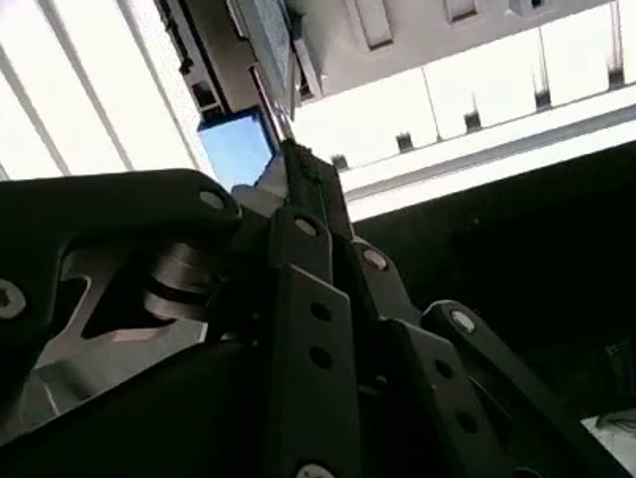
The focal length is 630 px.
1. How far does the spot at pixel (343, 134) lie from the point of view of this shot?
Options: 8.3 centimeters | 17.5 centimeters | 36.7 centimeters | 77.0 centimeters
36.7 centimeters
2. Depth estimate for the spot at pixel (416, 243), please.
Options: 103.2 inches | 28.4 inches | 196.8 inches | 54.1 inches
54.1 inches
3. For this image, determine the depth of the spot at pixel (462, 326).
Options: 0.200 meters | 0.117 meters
0.117 meters
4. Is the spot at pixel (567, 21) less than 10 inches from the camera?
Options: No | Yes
No
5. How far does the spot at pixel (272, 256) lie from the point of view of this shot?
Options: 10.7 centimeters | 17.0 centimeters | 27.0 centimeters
10.7 centimeters
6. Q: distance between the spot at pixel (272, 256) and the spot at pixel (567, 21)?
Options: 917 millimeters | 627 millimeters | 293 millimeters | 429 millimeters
293 millimeters
